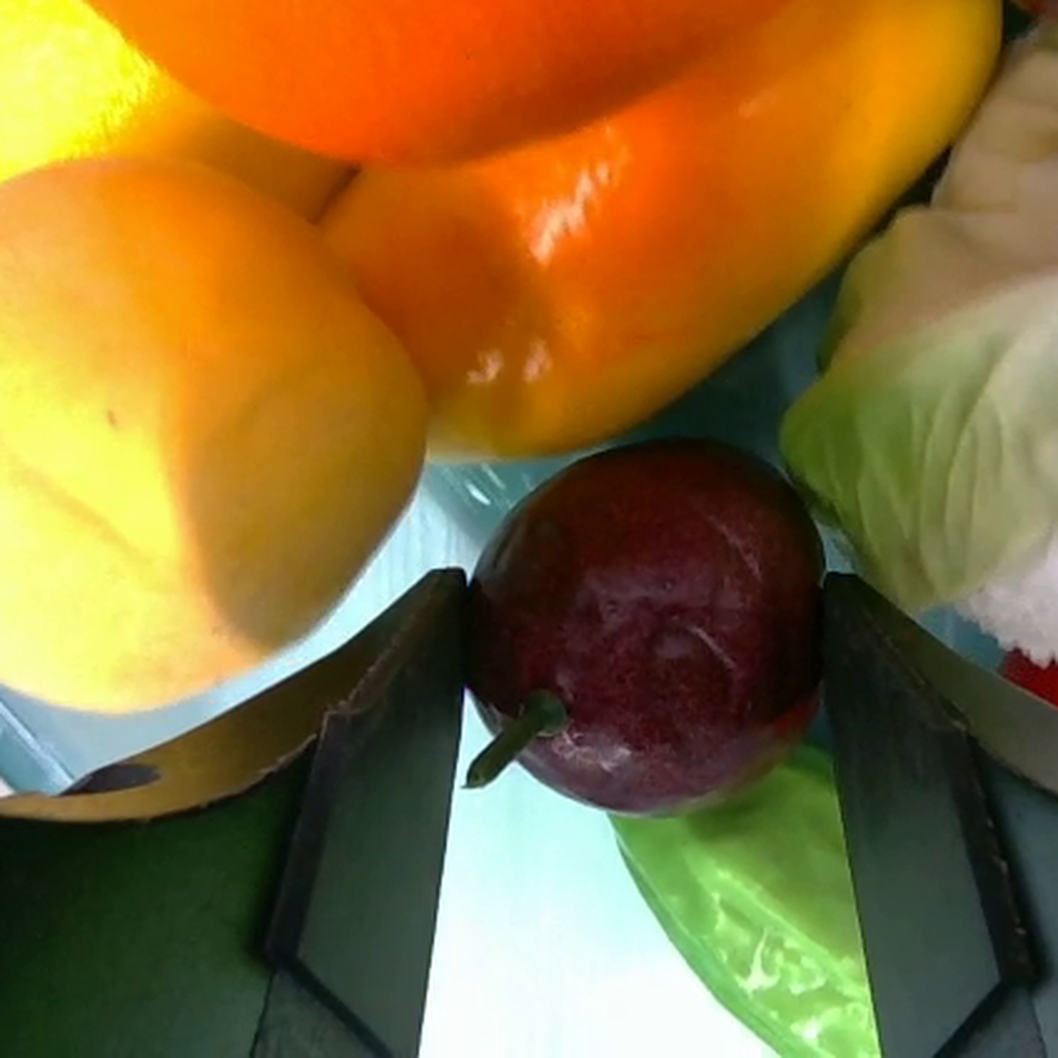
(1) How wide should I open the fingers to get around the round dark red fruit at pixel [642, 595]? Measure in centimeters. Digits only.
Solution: 4.9
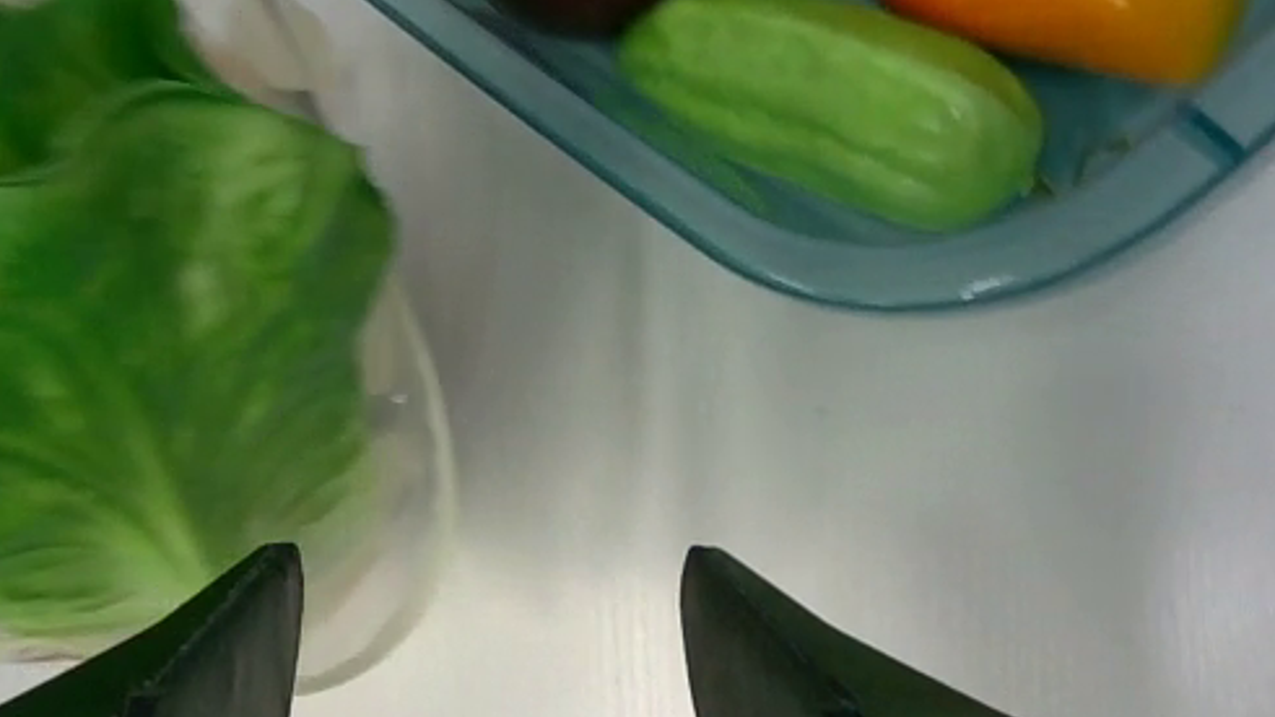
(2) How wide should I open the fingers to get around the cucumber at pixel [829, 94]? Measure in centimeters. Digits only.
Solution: 4.8
